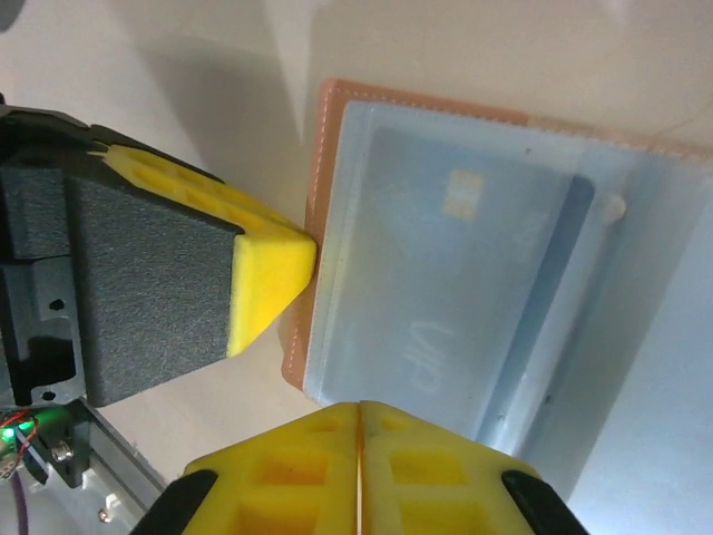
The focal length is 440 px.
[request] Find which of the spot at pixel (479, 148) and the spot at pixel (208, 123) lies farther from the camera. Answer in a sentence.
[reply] Of the spot at pixel (479, 148) and the spot at pixel (208, 123), the more distant from the viewpoint is the spot at pixel (208, 123).
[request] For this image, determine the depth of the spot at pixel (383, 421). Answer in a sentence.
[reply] The z-distance from the camera to the spot at pixel (383, 421) is 0.080m.
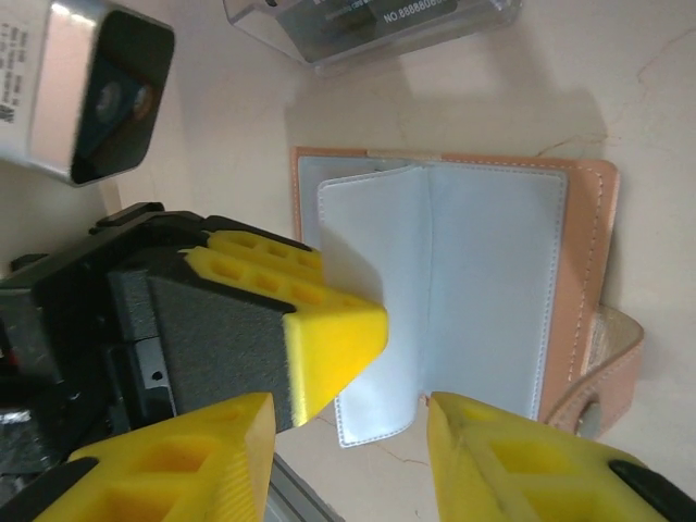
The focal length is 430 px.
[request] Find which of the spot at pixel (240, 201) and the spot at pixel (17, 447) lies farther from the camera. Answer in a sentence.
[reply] Of the spot at pixel (240, 201) and the spot at pixel (17, 447), the more distant from the viewpoint is the spot at pixel (240, 201).
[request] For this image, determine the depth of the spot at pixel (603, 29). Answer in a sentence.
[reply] The z-distance from the camera to the spot at pixel (603, 29) is 0.108m.
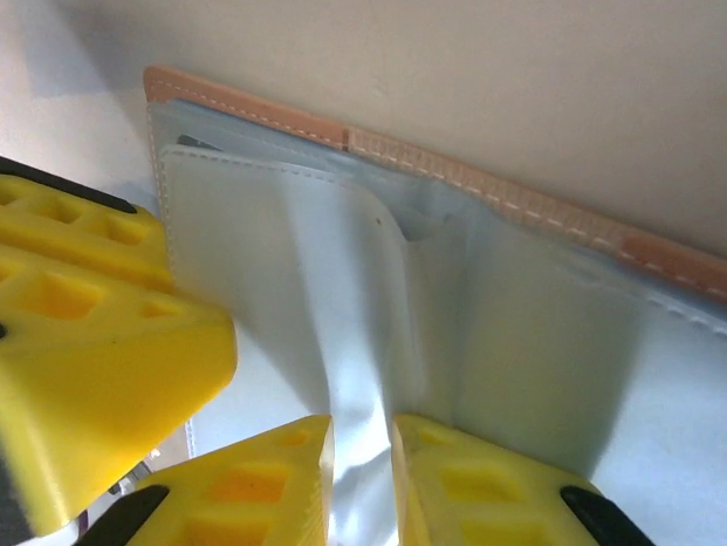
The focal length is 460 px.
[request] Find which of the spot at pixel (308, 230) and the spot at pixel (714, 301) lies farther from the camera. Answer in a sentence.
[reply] Of the spot at pixel (308, 230) and the spot at pixel (714, 301), the more distant from the viewpoint is the spot at pixel (308, 230).
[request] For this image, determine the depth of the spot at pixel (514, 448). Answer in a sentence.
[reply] The z-distance from the camera to the spot at pixel (514, 448) is 0.074m.
